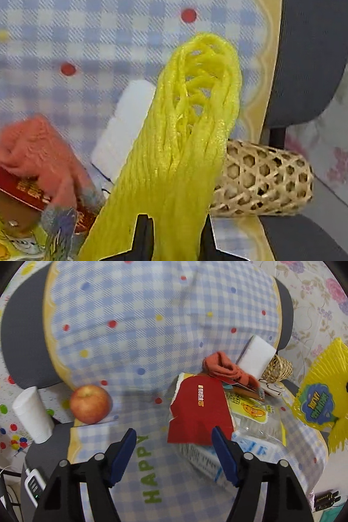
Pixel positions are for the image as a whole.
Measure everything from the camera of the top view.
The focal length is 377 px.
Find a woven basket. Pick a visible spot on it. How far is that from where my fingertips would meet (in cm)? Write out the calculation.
Where the fingertips would meet: at (174, 238), depth ≈ 12.9 cm
Woven basket: at (265, 186), depth ≈ 36.3 cm
Forward = object depth - fingertip depth = 36.3 - 12.9 = 23.4 cm
Right of the fingertips ≈ 9.3 cm
Down from the fingertips ≈ 1.5 cm
Distance = √(forward² + right² + down²) = √(23.4² + 9.3² + 1.5²) = 25.2 cm
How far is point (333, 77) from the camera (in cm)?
39.7
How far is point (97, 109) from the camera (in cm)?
38.5
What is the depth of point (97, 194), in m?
0.36
